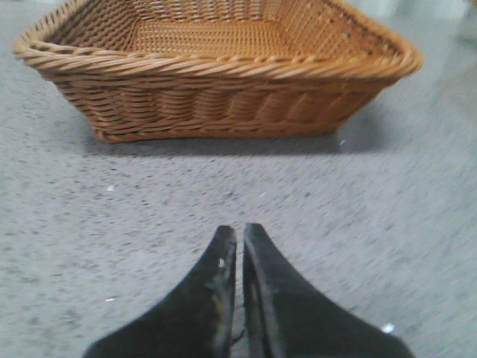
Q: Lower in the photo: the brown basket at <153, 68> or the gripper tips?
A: The gripper tips
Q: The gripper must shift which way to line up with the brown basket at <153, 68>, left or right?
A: Left
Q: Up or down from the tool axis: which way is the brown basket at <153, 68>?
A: Up
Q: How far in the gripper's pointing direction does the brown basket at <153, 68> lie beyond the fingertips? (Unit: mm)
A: Approximately 99 millimetres
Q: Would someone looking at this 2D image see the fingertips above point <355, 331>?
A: Yes
